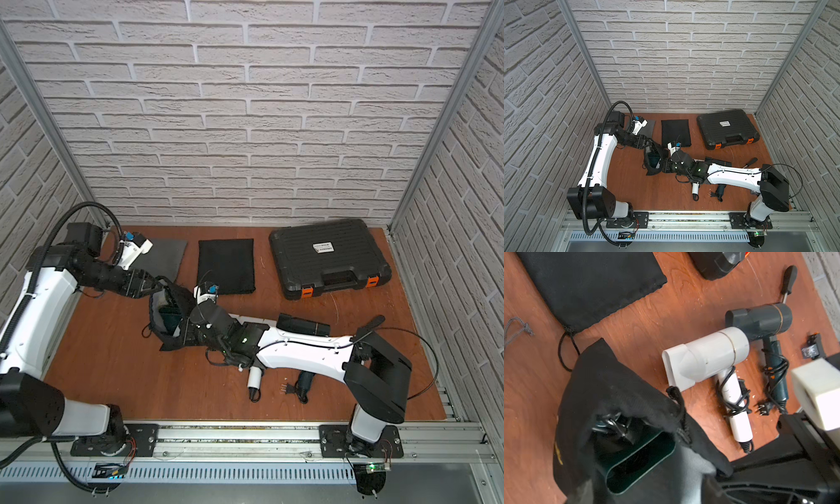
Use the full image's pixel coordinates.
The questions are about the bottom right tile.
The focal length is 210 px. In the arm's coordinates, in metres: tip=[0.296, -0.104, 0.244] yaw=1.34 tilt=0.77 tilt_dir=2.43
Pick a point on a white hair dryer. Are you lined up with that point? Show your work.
White hair dryer: pixel (708, 359)
Going straight down, the gripper lands at: (582, 430)
Error right in the image ≈ 0.177 m
Error up in the image ≈ 0.097 m
Image right, in the arm's axes = (cos(yaw), sin(yaw)) = (cos(1.34), sin(1.34)) = (0.229, 0.973)
Image up, in the arm's axes = (-sin(yaw), cos(yaw)) = (-0.973, 0.229)
Move = error right × image right + error up × image up = 0.177 × (0.229, 0.973) + 0.097 × (-0.973, 0.229) = (-0.054, 0.194) m
Goal = tip + move = (0.296, -0.104) + (-0.054, 0.194) = (0.242, 0.090) m
Distance to move = √((-0.054)² + 0.194²) = 0.201 m
Lined up (within 0.02 m)? 0.201 ≥ 0.02, so no
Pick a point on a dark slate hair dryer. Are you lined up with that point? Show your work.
Dark slate hair dryer: pixel (759, 318)
Going straight down, the gripper lands at: (582, 430)
Error right in the image ≈ 0.314 m
Error up in the image ≈ 0.185 m
Image right, in the arm's axes = (cos(yaw), sin(yaw)) = (cos(1.34), sin(1.34)) = (0.229, 0.973)
Image up, in the arm's axes = (-sin(yaw), cos(yaw)) = (-0.973, 0.229)
Move = error right × image right + error up × image up = 0.314 × (0.229, 0.973) + 0.185 × (-0.973, 0.229) = (-0.108, 0.348) m
Goal = tip + move = (0.296, -0.104) + (-0.108, 0.348) = (0.188, 0.244) m
Distance to move = √((-0.108)² + 0.348²) = 0.364 m
Lined up (within 0.02 m)? 0.364 ≥ 0.02, so no
